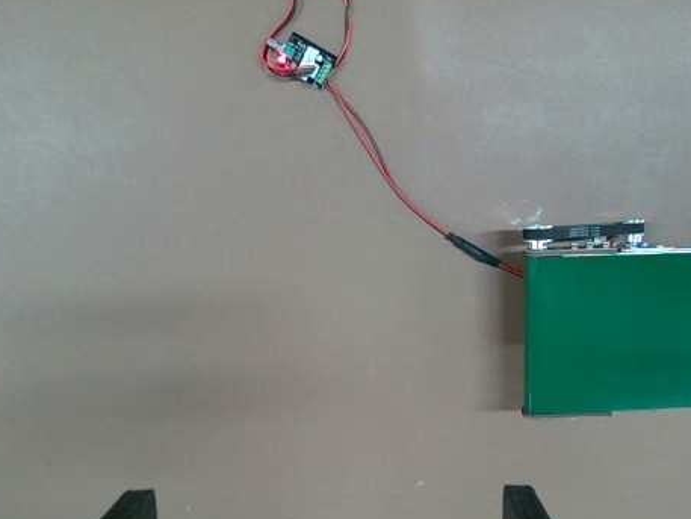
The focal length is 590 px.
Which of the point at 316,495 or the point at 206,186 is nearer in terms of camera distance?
the point at 206,186

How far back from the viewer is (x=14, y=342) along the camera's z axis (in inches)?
24.17

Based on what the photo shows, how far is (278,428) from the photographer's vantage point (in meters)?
0.617

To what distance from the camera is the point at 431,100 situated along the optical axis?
570 mm

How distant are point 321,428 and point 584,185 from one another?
1.205 ft

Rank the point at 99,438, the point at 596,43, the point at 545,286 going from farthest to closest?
the point at 99,438
the point at 596,43
the point at 545,286

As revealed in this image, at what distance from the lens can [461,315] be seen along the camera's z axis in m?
0.595

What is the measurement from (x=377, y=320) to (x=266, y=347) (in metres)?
0.117

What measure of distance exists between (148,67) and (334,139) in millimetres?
190

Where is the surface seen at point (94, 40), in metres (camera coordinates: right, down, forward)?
(-0.239, -0.208, 0.573)

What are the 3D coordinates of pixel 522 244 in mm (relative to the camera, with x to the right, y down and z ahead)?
(178, -15, 584)

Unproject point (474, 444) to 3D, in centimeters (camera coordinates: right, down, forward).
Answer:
(13.7, 19.7, 61.3)

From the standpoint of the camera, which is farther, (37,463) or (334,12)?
(37,463)

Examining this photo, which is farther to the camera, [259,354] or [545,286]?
[259,354]

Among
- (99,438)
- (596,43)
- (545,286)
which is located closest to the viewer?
(545,286)

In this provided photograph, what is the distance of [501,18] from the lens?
55.7 cm

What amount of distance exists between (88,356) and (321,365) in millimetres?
242

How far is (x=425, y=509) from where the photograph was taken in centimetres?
62.4

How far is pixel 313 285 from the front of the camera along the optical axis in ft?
1.957

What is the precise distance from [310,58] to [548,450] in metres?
0.468

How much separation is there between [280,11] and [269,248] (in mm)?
226

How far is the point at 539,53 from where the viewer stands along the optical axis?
56.0 centimetres

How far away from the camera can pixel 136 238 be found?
1.957 feet
